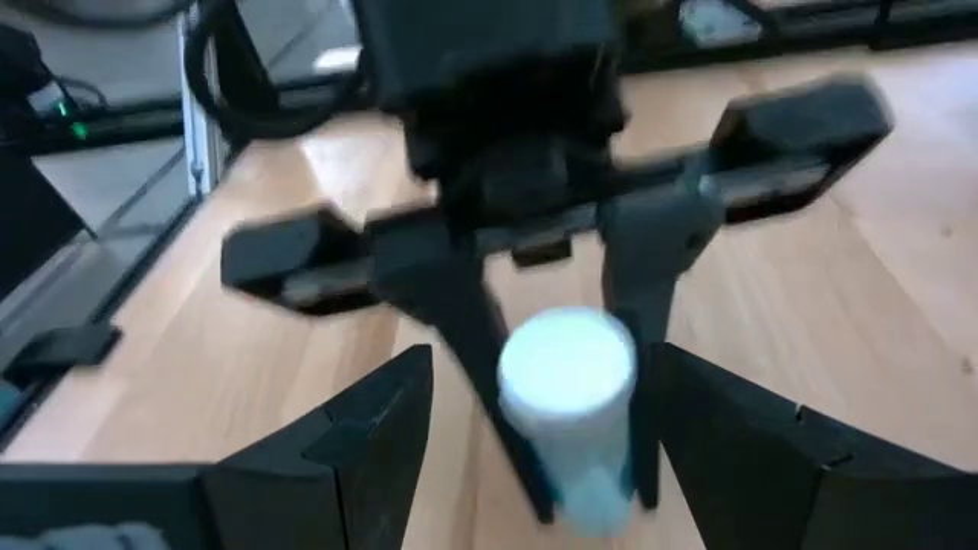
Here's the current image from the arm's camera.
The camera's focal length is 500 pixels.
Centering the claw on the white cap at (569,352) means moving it 0.6 centimetres to the right and 0.5 centimetres up.
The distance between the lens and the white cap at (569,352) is 10.4 centimetres.
